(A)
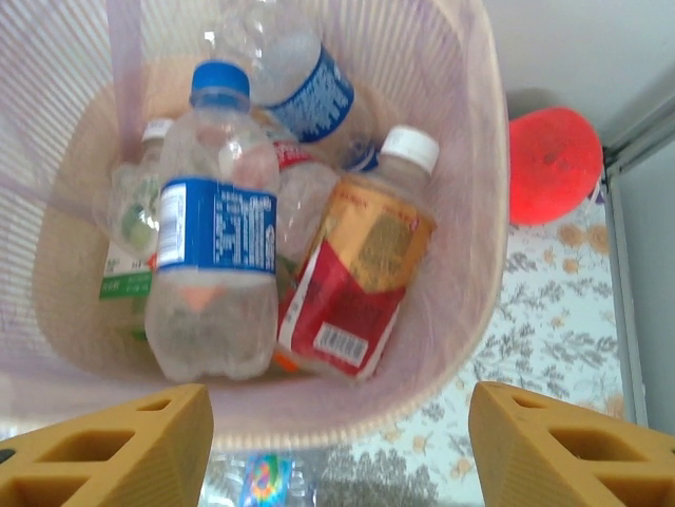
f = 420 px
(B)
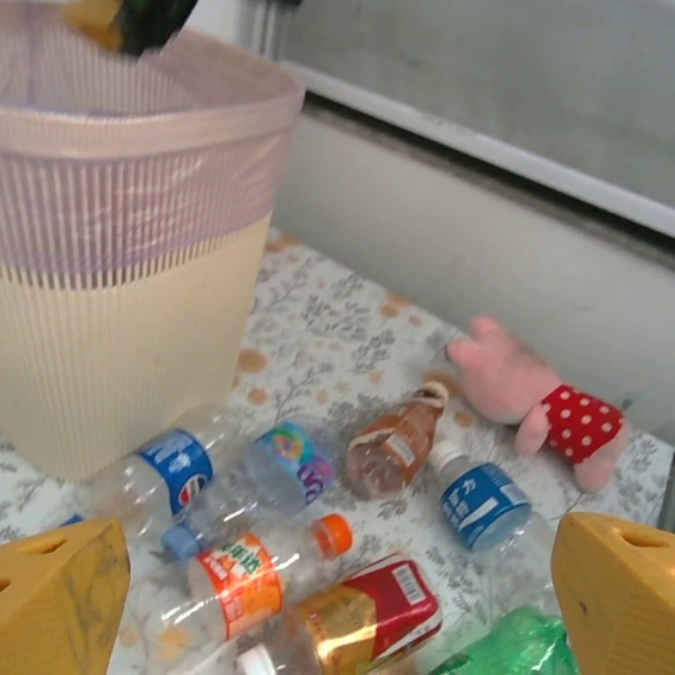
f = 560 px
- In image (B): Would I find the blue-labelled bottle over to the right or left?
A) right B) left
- A) right
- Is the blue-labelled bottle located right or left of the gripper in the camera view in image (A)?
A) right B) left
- B) left
